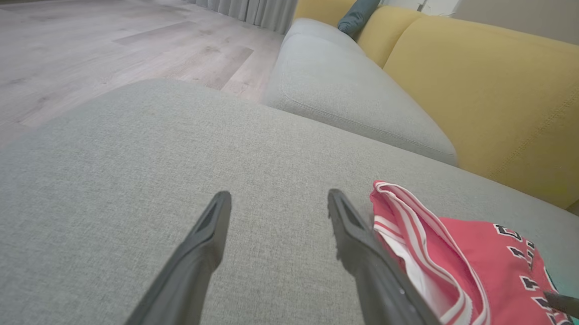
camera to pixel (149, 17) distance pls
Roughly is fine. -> about 210 centimetres
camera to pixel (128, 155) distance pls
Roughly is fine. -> about 23 centimetres
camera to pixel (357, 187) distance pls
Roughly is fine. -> about 30 centimetres
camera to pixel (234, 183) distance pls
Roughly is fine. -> about 24 centimetres
